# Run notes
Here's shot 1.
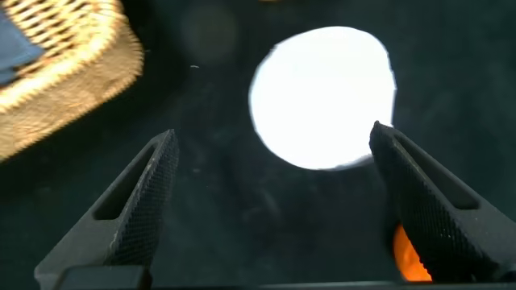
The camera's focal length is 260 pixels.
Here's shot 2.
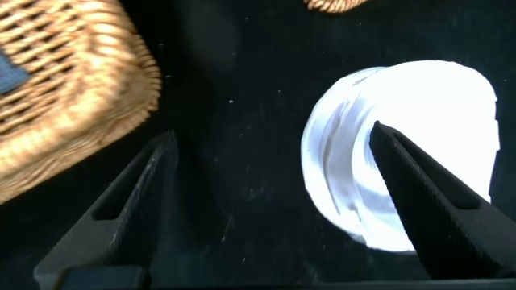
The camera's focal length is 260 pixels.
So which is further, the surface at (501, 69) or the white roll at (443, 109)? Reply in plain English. Comparing the white roll at (443, 109) and the surface at (501, 69), the more distant object is the surface at (501, 69).
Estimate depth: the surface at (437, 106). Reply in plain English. From where the picture was taken, the surface at (437, 106) is about 12.3 centimeters away.
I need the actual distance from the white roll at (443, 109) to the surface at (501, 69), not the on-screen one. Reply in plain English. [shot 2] The actual distance between the white roll at (443, 109) and the surface at (501, 69) is close to 8.9 centimeters.
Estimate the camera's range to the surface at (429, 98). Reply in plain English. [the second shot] The surface at (429, 98) sits 12.2 centimeters from the camera.
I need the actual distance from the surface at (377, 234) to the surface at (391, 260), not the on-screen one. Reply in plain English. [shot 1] The surface at (391, 260) lies at a distance from the surface at (377, 234) of about 2.8 centimeters.
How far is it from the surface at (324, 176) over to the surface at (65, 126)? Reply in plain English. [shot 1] The actual distance between the surface at (324, 176) and the surface at (65, 126) is close to 18.9 centimeters.
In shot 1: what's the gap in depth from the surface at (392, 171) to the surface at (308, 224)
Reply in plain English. Compared with the surface at (392, 171), the surface at (308, 224) is farther from the lens by 10.8 centimeters.
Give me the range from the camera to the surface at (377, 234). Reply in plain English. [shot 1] From where the picture was taken, the surface at (377, 234) is about 22.0 centimeters away.
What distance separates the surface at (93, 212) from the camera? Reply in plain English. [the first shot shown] The depth of the surface at (93, 212) is 7.8 centimeters.
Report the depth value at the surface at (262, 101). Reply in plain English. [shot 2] The surface at (262, 101) appears at a camera distance of 13.8 centimeters.
